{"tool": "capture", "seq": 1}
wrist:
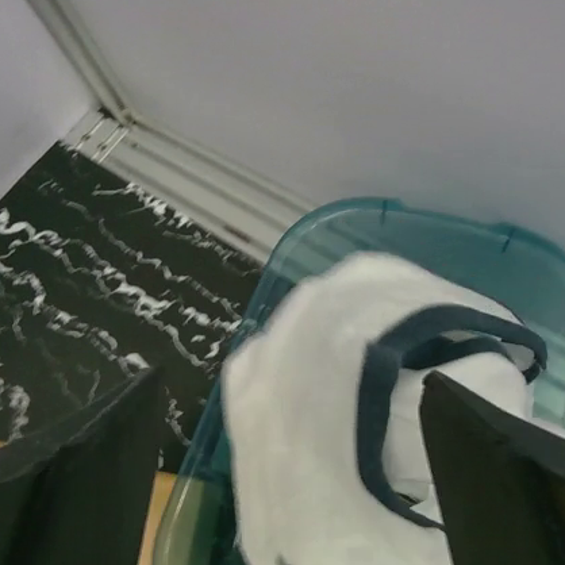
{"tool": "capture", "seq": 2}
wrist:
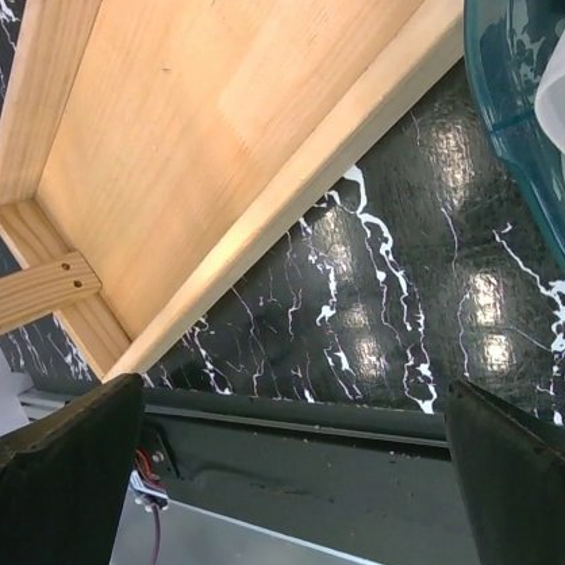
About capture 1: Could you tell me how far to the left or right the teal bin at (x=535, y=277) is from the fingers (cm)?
right by 18.6 centimetres

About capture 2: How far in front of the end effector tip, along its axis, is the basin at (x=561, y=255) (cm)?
5.9 centimetres

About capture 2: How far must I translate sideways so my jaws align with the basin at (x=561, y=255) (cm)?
right by 9.9 centimetres

